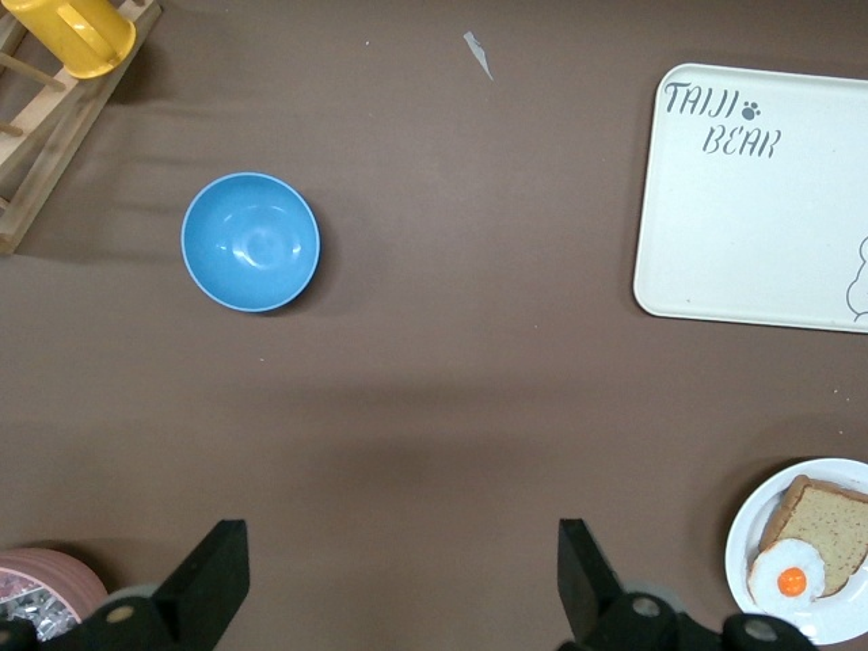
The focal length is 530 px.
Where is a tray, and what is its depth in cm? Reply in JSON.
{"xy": [754, 229], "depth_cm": 56.6}
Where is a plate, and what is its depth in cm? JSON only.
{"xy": [836, 617], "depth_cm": 59.0}
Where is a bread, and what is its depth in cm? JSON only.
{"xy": [823, 514], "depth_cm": 55.8}
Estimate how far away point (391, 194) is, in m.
0.557
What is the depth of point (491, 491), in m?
0.593
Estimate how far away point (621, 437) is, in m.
0.589
